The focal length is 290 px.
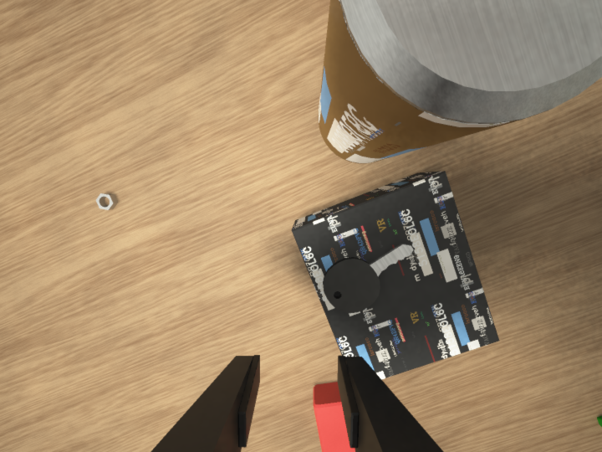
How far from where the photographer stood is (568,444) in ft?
0.67

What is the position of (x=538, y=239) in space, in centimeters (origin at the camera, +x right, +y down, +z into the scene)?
(14.8, 0.9, 18.3)

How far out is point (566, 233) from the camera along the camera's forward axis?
182 mm

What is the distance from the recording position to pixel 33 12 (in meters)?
0.17

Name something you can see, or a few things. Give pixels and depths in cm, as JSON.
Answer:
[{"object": "nut", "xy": [103, 203], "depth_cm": 18.6}, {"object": "key", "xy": [359, 279], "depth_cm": 14.7}, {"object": "box", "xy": [414, 289], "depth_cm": 15.0}, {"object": "can", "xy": [449, 69], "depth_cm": 4.6}]

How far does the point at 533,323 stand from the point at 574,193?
0.09 meters

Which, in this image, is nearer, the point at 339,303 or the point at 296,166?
the point at 339,303

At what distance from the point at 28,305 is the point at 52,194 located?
80 mm

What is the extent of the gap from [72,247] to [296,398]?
0.18 m

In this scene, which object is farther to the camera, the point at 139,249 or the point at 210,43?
the point at 139,249

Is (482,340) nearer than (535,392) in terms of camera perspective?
Yes

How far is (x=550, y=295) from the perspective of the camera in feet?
0.62

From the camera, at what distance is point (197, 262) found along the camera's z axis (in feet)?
0.63

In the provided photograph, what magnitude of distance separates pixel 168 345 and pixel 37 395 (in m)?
0.11

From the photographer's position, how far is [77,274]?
7.75 inches

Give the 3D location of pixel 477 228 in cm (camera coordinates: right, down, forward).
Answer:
(11.0, 0.2, 18.3)

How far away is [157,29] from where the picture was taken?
17.2 centimetres

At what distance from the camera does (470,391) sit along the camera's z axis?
200 millimetres
